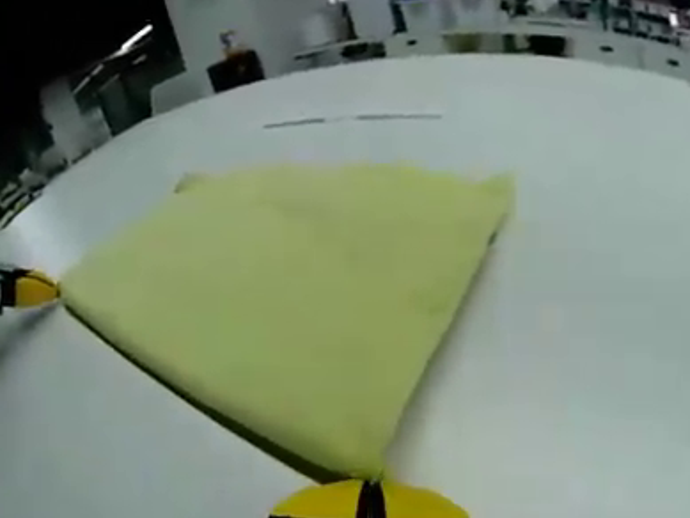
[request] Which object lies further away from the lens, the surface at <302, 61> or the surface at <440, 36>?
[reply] The surface at <302, 61>
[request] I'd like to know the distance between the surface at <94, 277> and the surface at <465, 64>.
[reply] 77.8 centimetres
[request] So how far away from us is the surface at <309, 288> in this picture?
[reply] 19.1 centimetres
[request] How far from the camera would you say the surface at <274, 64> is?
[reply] 267.8 centimetres
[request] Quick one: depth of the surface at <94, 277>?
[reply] 28.9 centimetres
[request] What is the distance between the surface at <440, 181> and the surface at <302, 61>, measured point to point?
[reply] 299.3 centimetres
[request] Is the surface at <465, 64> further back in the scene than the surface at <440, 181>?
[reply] Yes
